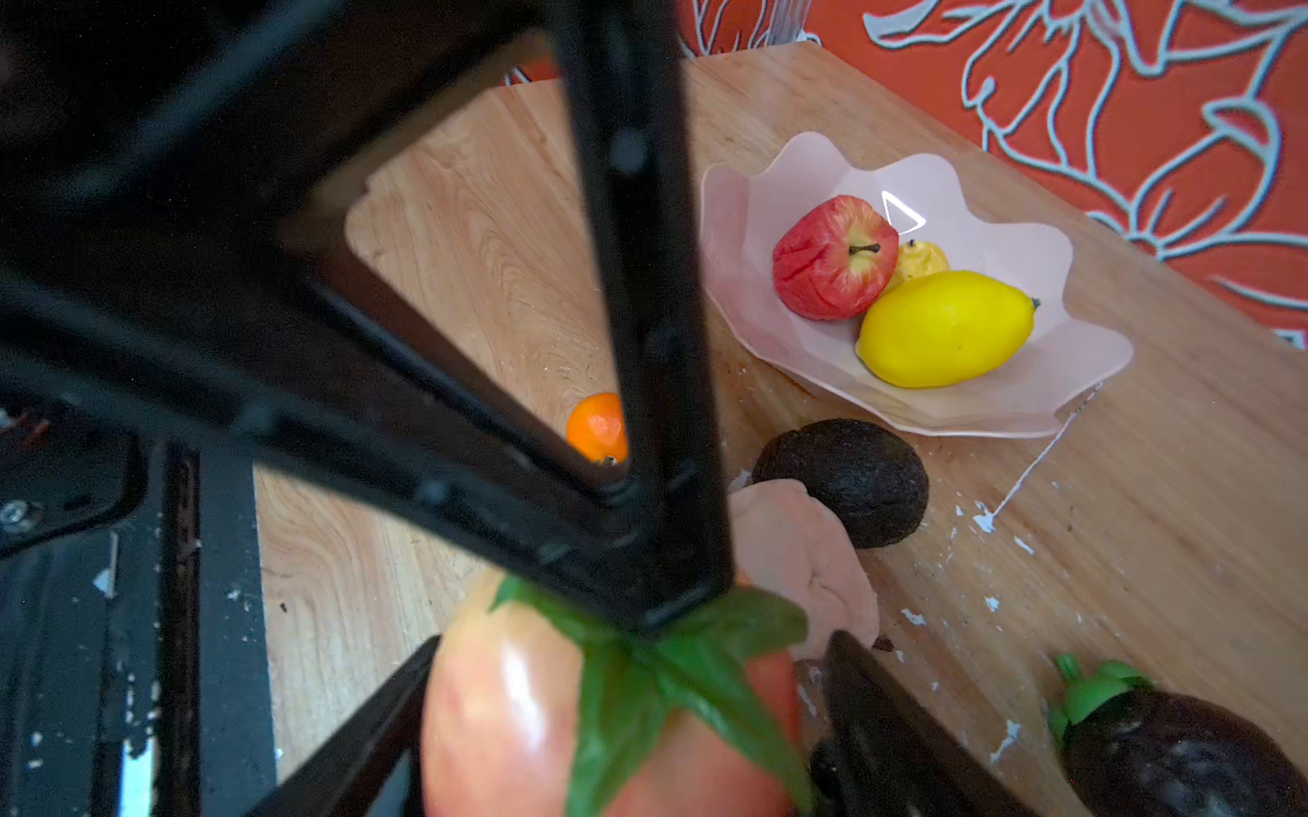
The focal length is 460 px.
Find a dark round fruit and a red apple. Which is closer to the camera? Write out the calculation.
Dark round fruit: pixel (855, 466), depth: about 21.0 cm
Red apple: pixel (838, 253), depth: about 28.3 cm
Comparison: 21.0 < 28.3
Answer: dark round fruit
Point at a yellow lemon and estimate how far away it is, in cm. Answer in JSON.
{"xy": [951, 325], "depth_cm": 25.2}
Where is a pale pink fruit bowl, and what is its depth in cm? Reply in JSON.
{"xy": [1073, 353], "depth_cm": 26.6}
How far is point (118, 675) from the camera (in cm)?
18.8
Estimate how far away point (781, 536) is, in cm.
17.3
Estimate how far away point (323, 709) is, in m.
0.186
